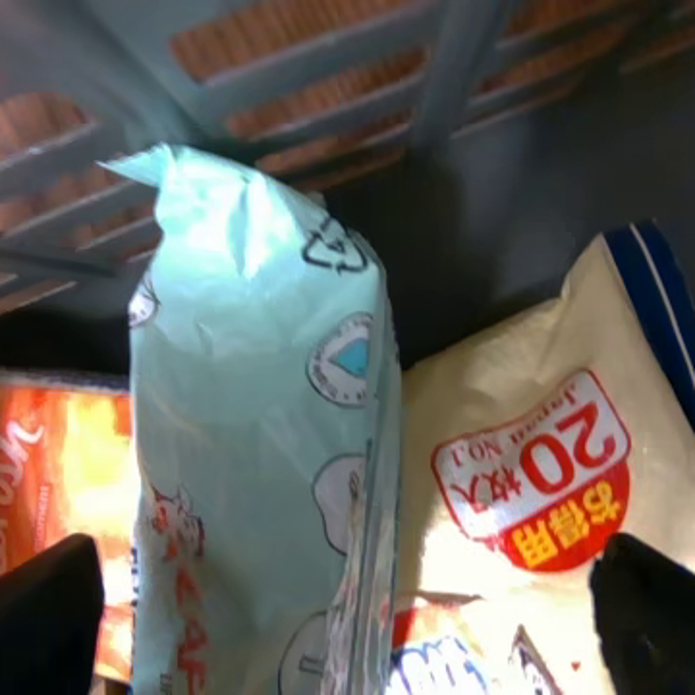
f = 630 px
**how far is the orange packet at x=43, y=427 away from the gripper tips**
Something like 2.4 in.

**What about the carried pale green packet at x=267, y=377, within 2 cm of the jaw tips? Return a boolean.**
False

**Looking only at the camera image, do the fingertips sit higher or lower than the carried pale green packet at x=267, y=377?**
The fingertips are lower in the camera image.

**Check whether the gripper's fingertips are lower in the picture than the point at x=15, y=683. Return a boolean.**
False.

